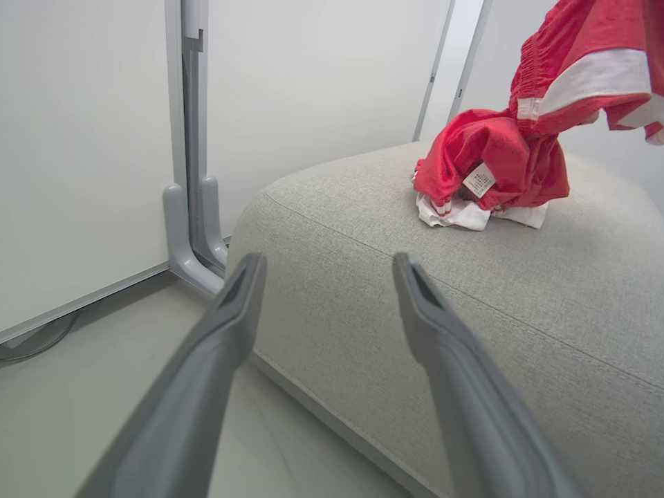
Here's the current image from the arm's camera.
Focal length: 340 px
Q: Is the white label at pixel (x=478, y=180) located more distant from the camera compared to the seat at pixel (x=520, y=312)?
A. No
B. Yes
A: B. Yes
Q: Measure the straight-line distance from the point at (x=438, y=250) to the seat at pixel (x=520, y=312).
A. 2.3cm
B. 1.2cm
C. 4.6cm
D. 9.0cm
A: D. 9.0cm
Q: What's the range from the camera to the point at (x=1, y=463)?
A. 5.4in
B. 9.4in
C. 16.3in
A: C. 16.3in
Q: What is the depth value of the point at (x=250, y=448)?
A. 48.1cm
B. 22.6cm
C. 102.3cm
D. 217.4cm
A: A. 48.1cm
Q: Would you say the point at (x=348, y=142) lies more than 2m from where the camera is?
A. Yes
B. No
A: B. No
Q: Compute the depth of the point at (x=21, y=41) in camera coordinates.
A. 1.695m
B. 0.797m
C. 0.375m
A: C. 0.375m
